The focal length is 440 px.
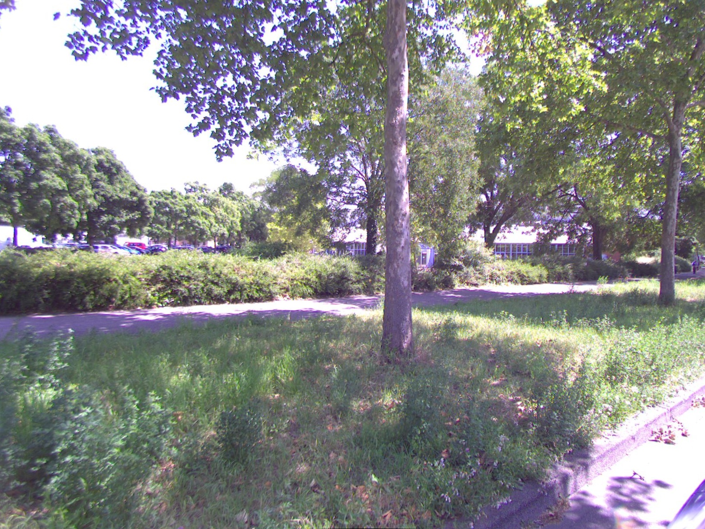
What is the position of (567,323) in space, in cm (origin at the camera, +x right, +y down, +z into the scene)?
(411, 107, 817)

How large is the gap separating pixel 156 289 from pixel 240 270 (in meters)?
2.29

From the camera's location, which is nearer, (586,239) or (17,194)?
(17,194)

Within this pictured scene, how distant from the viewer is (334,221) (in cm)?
2072

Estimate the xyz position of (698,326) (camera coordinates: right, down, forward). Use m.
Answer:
(5.20, 0.90, 6.38)

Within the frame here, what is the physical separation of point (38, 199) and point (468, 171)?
27.2 metres

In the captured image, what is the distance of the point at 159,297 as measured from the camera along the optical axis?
35.8ft

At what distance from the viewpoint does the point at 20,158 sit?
32750 millimetres

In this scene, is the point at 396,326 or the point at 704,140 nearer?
the point at 396,326

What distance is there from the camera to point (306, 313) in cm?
1023

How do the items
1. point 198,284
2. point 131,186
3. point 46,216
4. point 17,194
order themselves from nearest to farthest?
point 198,284
point 17,194
point 46,216
point 131,186

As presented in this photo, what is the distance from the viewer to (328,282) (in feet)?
45.7

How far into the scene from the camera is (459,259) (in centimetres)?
1994

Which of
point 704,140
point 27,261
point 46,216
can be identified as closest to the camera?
point 27,261

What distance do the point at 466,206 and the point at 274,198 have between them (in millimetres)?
8701

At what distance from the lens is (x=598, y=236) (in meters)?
36.9

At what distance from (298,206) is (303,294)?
6523 mm

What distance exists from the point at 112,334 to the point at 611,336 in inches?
311

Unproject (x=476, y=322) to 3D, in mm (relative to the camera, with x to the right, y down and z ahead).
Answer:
(2457, 1110, 8596)

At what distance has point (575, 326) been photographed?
25.6ft

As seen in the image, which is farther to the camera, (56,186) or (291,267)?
(56,186)

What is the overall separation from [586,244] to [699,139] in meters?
26.4

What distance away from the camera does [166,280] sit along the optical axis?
36.4 feet
